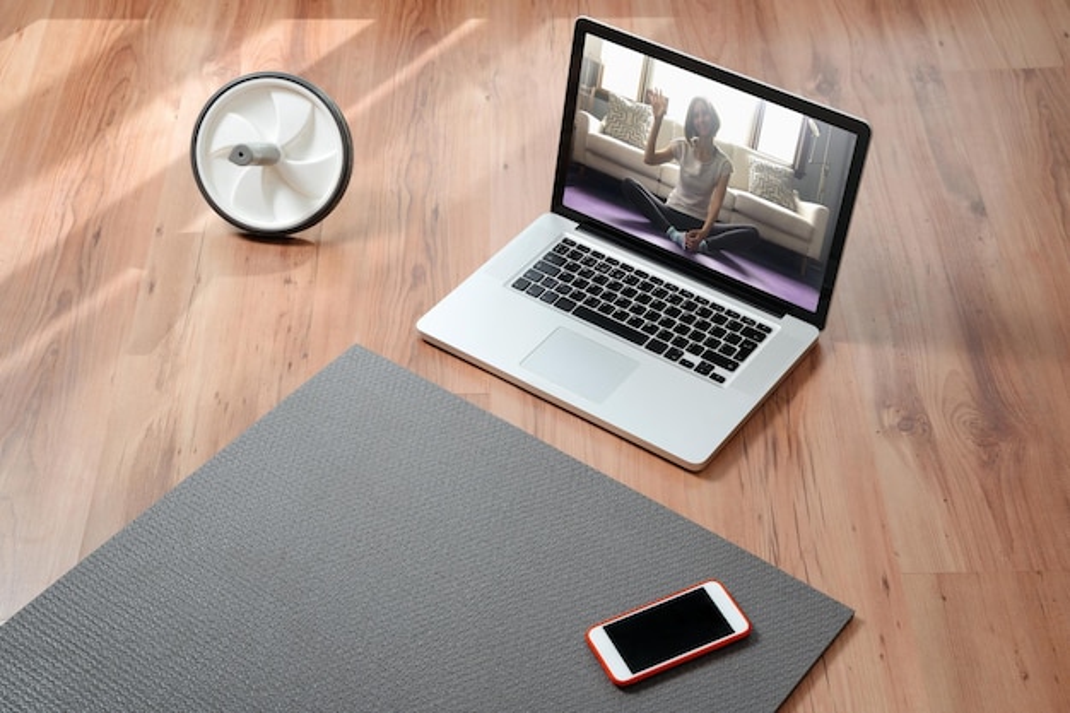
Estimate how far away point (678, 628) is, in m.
1.34
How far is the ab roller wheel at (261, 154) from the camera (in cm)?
171.6
